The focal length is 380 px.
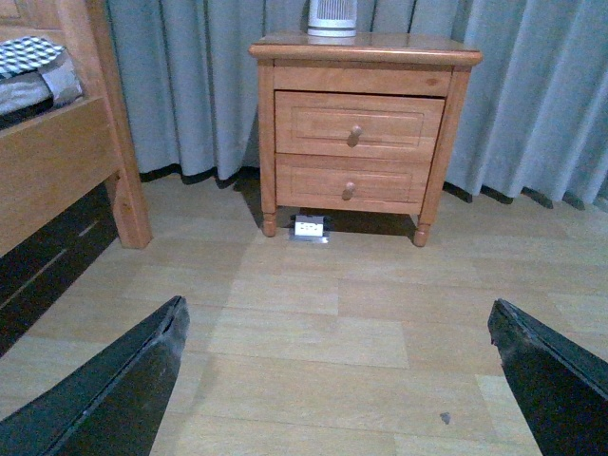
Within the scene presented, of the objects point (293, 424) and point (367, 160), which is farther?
point (367, 160)

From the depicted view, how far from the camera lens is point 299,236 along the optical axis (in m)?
1.09

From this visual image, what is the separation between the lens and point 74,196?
71.3 centimetres

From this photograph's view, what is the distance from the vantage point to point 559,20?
956 mm

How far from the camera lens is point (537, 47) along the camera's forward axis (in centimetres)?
99.5

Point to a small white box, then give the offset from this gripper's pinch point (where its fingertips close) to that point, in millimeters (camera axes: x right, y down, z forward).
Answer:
[311,229], offset (12, -33, 963)

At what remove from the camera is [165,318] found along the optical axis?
0.09 m

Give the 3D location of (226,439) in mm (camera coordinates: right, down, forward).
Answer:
(-119, 317, 579)

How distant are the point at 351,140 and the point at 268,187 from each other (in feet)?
0.77

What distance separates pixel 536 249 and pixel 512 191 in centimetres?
25.3

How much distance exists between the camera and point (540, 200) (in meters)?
1.31

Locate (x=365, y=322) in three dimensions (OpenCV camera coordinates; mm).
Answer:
(130, 189, 804)

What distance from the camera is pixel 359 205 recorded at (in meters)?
0.98

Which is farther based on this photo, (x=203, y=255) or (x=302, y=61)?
(x=203, y=255)

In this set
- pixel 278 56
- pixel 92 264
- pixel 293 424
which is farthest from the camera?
pixel 92 264

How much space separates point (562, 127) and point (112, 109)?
3.974 feet

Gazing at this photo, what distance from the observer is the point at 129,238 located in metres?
0.98

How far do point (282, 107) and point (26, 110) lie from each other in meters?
0.49
